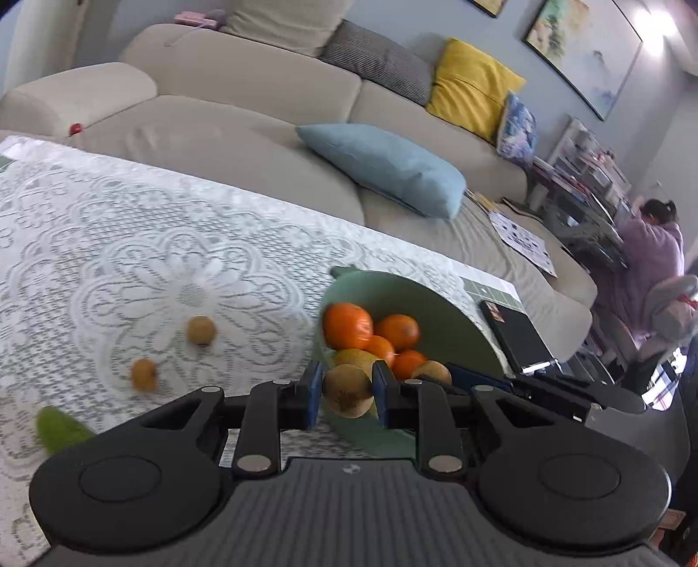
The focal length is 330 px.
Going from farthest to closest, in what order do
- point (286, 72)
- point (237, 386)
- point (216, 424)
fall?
point (286, 72)
point (237, 386)
point (216, 424)

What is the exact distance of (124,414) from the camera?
0.620ft

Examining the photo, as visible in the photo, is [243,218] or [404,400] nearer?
[404,400]

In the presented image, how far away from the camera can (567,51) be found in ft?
3.58

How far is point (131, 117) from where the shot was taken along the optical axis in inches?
22.86

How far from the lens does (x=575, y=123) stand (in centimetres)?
134.2

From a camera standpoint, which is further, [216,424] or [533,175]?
[533,175]

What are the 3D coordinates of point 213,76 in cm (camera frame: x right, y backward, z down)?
(-50.0, -92.5, -78.6)

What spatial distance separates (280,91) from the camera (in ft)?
3.34

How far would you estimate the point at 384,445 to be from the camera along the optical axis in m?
0.21

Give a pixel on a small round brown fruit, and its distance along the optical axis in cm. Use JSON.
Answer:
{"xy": [347, 396], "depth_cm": 14.0}

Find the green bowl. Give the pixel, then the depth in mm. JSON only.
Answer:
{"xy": [441, 305], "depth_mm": 349}

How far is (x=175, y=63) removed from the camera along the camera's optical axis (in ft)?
2.80

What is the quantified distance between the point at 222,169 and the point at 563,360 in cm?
128.4

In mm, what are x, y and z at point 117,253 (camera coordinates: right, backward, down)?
(-262, -296, -43)

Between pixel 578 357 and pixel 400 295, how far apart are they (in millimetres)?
1684

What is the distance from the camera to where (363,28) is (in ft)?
3.38

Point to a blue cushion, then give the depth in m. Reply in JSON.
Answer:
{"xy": [384, 165], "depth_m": 0.733}

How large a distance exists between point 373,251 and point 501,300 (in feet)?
1.02

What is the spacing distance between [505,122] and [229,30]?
49.48 inches
